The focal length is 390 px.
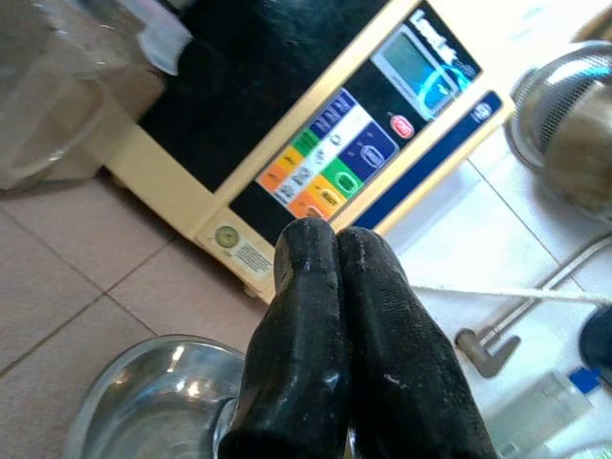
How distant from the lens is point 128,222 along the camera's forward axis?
314 millimetres

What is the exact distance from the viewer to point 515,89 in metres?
0.472

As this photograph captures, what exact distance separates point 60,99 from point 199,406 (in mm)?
183

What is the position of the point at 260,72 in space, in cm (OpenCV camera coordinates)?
(-3.7, -11.9, 28.9)

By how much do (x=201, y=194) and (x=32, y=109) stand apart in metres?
0.131

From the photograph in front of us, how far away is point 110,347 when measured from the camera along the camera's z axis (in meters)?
0.208

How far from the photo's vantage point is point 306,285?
0.068 meters

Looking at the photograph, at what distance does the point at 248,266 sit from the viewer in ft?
1.090

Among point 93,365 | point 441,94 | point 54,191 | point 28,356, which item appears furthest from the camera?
point 441,94

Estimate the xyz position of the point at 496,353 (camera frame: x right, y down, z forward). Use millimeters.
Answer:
(243, 161, 493)

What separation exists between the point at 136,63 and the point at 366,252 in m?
0.204

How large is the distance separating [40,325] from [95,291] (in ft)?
0.147

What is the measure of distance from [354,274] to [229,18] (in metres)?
0.271

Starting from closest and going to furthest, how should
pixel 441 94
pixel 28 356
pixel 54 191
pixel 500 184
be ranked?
1. pixel 28 356
2. pixel 54 191
3. pixel 441 94
4. pixel 500 184

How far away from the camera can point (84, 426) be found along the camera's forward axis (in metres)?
0.158

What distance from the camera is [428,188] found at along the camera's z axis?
12.98 inches

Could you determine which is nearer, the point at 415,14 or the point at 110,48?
the point at 110,48

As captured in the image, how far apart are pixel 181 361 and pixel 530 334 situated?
0.539 meters

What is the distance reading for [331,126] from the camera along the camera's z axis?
0.303m

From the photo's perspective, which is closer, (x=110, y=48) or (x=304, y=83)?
(x=110, y=48)

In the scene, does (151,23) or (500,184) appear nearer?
(151,23)

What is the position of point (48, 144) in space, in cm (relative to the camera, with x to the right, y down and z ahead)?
(-14.8, -4.8, 21.7)

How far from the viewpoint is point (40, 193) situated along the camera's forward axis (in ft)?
0.845
